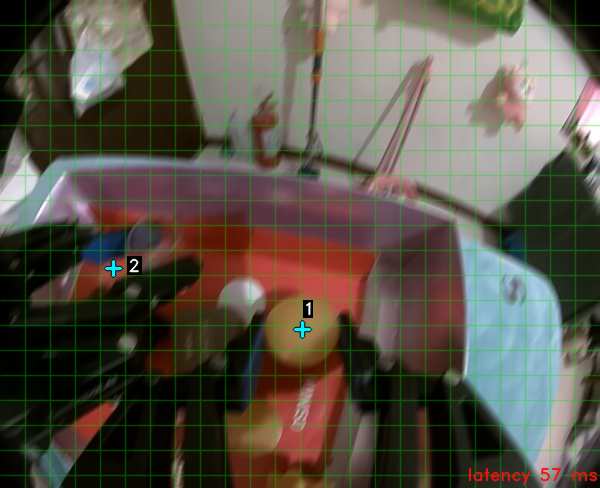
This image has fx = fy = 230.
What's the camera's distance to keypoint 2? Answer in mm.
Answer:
150 mm
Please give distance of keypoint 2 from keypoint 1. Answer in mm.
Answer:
170 mm
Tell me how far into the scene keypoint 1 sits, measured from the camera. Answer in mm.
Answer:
109 mm
